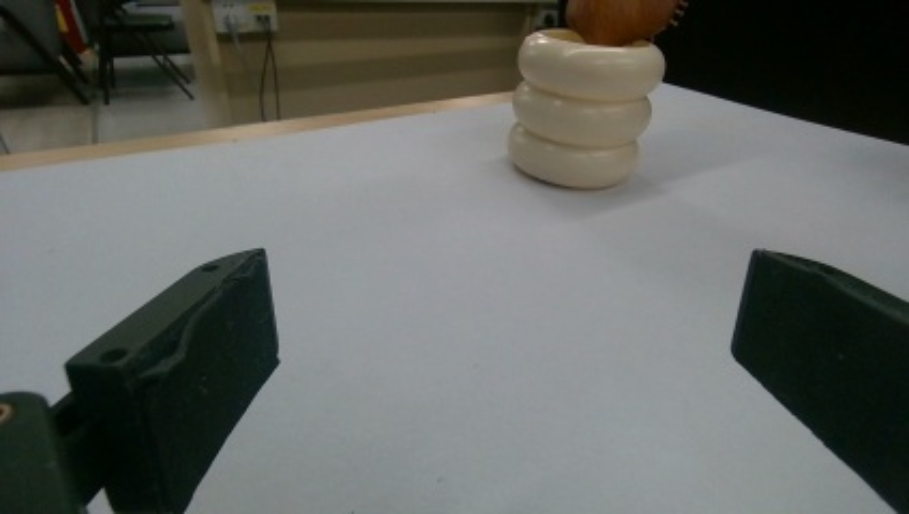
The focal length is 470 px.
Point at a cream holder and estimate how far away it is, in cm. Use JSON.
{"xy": [582, 103], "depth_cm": 31.8}
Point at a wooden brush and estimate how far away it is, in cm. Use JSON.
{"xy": [614, 22], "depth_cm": 32.6}
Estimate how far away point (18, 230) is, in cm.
26.5
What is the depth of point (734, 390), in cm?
19.5
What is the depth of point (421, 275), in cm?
25.3
